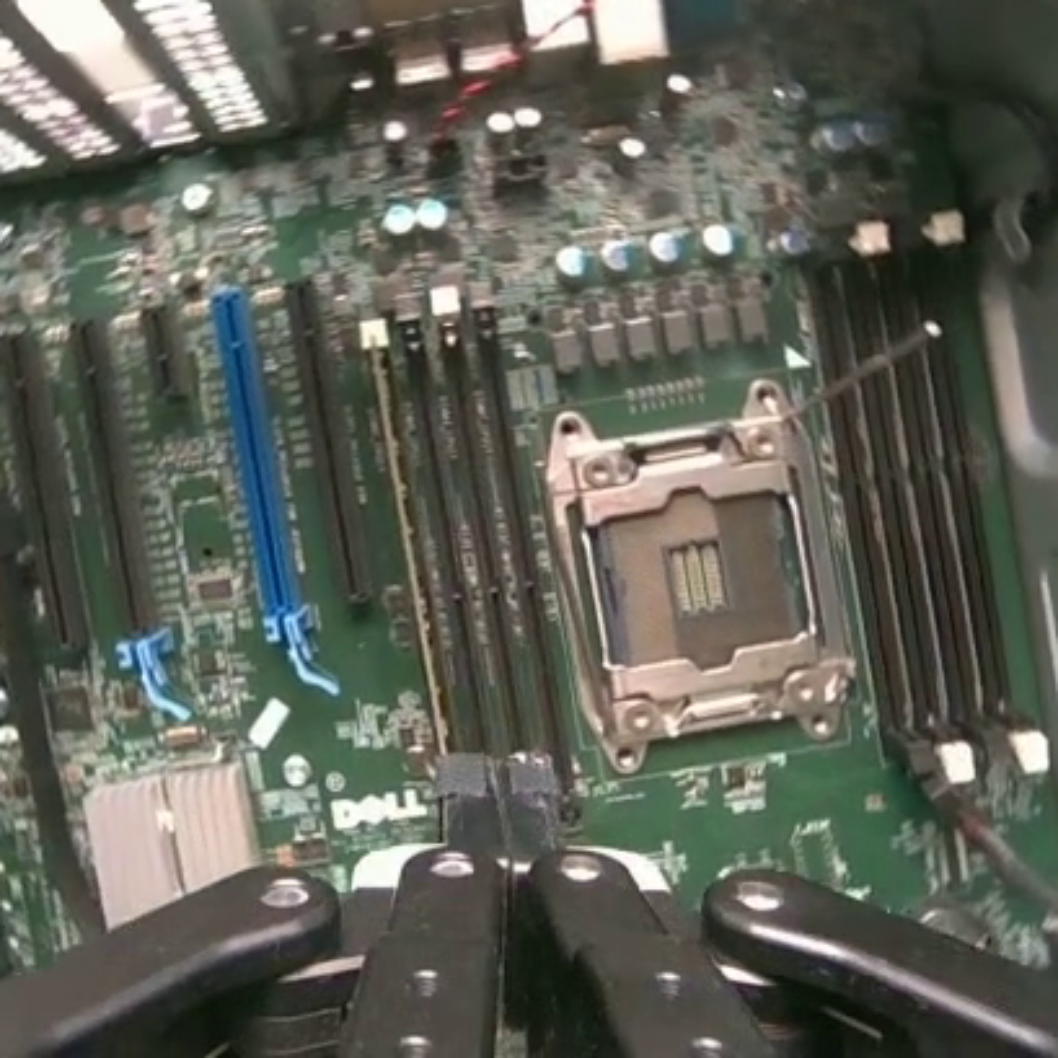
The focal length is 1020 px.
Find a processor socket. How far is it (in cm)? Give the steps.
Position in the image: (704, 619)
Opposite edges: (672, 431), (723, 727)
Size in the image = √((723 - 672)² + (727 - 431)²) = 300 px
Physical size ≈ 8.4 cm
Depth = focal length × physical size / size in the image = 1020 × 8.4 / 300 = 28.6 cm
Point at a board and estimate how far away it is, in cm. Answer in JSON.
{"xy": [738, 153], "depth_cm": 28.8}
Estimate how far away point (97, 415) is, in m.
0.283
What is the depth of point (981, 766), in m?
0.276
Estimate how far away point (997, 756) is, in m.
0.274
